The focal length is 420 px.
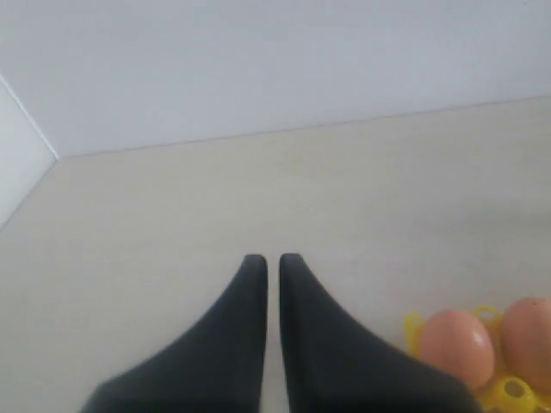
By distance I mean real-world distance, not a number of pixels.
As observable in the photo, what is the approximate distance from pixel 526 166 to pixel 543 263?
12.3 centimetres

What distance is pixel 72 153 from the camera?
2.153 ft

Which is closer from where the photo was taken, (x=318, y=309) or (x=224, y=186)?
(x=318, y=309)

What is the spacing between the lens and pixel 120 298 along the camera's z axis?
16.06 inches

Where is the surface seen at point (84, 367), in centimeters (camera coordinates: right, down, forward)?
(-15.8, 15.1, 35.7)

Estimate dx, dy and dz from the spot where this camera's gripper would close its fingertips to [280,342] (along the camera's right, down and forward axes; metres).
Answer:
(0.003, 0.089, 0.212)

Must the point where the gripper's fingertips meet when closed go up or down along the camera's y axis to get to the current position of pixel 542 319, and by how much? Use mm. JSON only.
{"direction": "down", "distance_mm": 39}

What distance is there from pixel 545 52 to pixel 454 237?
0.252 metres

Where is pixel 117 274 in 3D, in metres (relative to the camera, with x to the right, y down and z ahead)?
(-0.160, 0.089, 0.435)

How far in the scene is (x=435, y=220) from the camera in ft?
1.281

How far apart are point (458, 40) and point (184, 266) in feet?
1.250

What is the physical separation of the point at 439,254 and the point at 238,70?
322 millimetres

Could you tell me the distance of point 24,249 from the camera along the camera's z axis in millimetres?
505

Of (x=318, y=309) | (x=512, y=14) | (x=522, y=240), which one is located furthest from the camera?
(x=512, y=14)

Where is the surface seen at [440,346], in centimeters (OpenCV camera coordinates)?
(9.7, 9.2, 24.9)

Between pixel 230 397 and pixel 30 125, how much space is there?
2.202 ft

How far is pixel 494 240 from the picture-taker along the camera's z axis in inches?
14.14

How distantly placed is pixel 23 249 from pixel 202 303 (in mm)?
263

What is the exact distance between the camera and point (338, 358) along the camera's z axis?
0.065m

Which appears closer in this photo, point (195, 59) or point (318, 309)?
point (318, 309)

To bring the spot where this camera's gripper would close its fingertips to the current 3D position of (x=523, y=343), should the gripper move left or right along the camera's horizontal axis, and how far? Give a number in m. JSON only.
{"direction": "right", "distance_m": 0.134}

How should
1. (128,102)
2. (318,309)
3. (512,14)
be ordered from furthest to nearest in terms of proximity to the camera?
(128,102) > (512,14) > (318,309)

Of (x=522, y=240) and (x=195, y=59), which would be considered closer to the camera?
(x=522, y=240)

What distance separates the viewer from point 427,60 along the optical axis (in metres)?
0.491

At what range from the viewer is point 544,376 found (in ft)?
0.731

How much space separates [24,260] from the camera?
48.8 cm

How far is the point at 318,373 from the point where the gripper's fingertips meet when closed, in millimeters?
61
